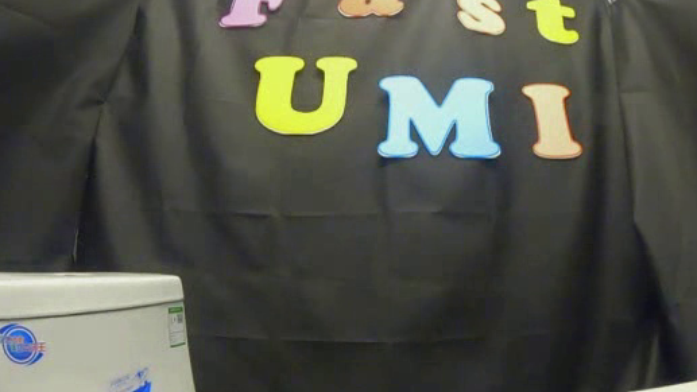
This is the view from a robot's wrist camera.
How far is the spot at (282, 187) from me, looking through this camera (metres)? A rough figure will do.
Somewhere near 1.31 m.
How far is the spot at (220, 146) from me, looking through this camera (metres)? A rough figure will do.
Somewhere near 1.34 m.
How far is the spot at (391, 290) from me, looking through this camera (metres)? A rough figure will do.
Somewhere near 1.21 m.
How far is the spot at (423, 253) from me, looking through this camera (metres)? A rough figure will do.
Somewhere near 1.23 m.
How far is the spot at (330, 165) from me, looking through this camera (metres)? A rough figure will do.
Somewhere near 1.32 m.
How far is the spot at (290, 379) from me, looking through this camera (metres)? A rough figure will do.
Somewhere near 1.17 m.
